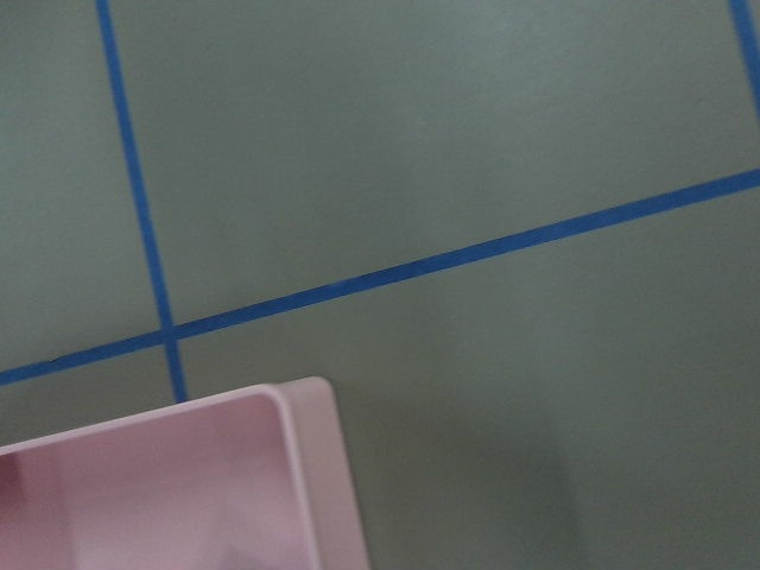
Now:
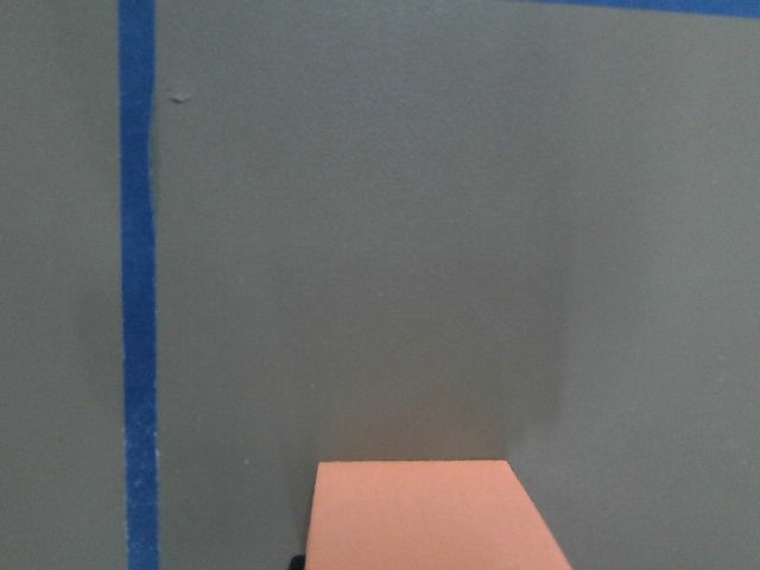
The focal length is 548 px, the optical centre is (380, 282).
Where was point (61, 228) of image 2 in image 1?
[729, 327]
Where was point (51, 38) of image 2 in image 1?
[702, 239]
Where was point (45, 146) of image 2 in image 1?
[712, 290]
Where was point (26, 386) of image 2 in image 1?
[731, 413]
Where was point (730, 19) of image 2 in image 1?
out of view
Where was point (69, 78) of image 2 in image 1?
[715, 255]
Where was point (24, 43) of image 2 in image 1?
[689, 245]
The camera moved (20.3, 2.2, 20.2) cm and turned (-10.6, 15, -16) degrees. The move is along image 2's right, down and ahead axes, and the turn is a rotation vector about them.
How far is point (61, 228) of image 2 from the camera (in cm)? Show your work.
Match in image 1: (729, 327)
Lens distortion: small
Corrected for the turn = (729, 327) rotated by (10.6, -15, 16) degrees = (543, 291)
Parallax in x = 543 - 61 = 482 px
Pixels from centre = 543 - 380 = 163 px
Depth = (focal length · move right - pixels from centre · move ahead) / parallax = (548 · 20.3 - 163 · 20.2) / 482 = (11124.4 - 3292.6) / 482 = 7831.8 / 482 = 16.2 cm
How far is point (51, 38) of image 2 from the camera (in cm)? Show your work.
Match in image 1: (702, 239)
Lens distortion: small
Corrected for the turn = (702, 239) rotated by (10.6, -15, 16) degrees = (549, 210)
Parallax in x = 549 - 51 = 498 px
Pixels from centre = 549 - 380 = 169 px
Depth = (focal length · move right - pixels from centre · move ahead) / parallax = (548 · 20.3 - 169 · 20.2) / 498 = (11124.4 - 3413.8) / 498 = 7710.6 / 498 = 15.5 cm
